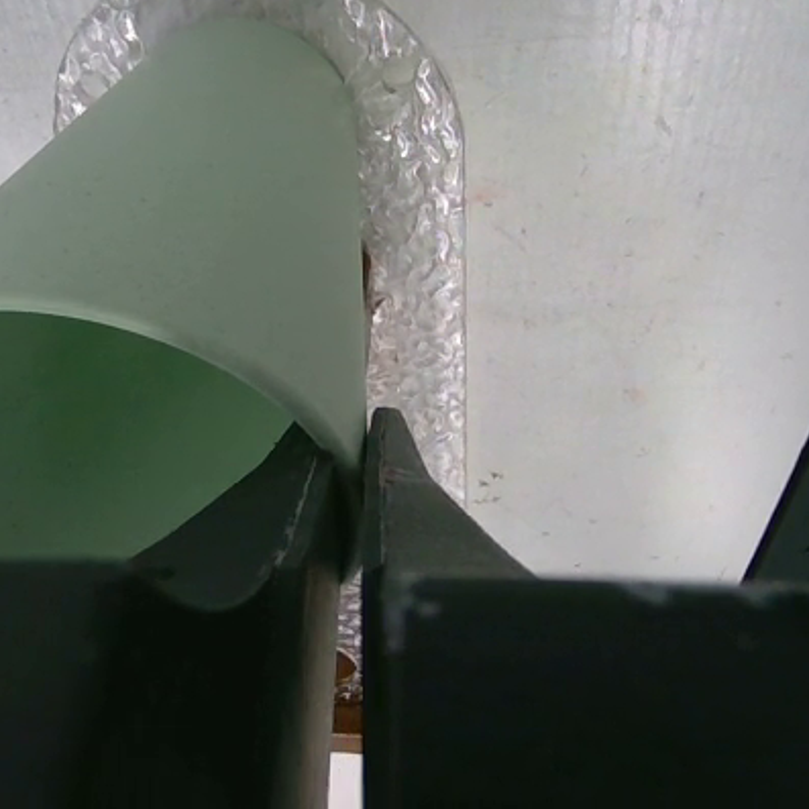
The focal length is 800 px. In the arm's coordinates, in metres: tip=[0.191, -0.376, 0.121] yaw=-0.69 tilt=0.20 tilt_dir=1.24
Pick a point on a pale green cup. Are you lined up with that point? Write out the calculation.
Pale green cup: at (143, 280)
Going straight down, the gripper lands at: (396, 158)
Error right in the image ~ -0.024 m
Error up in the image ~ 0.048 m, after correcting for the viewing angle (in raw pixels, the point is below the landing spot)
Image right, in the arm's axes = (cos(yaw), sin(yaw)) = (cos(-0.69), sin(-0.69)) = (0.771, -0.637)
Image up, in the arm's axes = (-sin(yaw), cos(yaw)) = (0.637, 0.771)
Move = error right * image right + error up * image up = -0.024 * (0.771, -0.637) + 0.048 * (0.637, 0.771) = (0.012, 0.052) m
New position = tip + move = (0.191, -0.376) + (0.012, 0.052) = (0.203, -0.324) m
Length of the move = sqrt(0.012**2 + 0.052**2) = 0.053 m
Lined up (within 0.02 m)? 0.053 >= 0.02, so no
